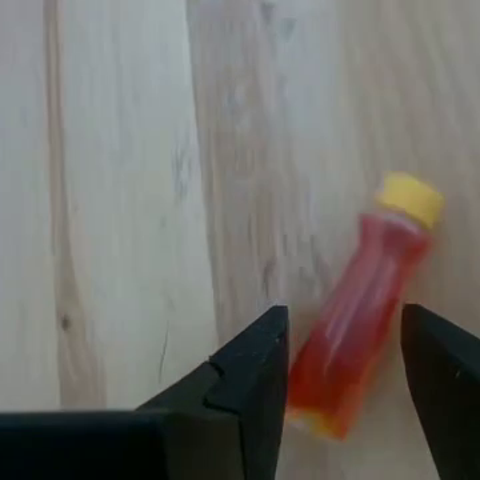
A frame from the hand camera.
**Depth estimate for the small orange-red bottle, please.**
From where the picture was taken, the small orange-red bottle is about 10.9 cm away.

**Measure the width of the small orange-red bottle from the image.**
Side to side, the width of the small orange-red bottle is about 1.7 cm.

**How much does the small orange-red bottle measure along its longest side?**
The longest measurement of the small orange-red bottle is around 7.0 cm.

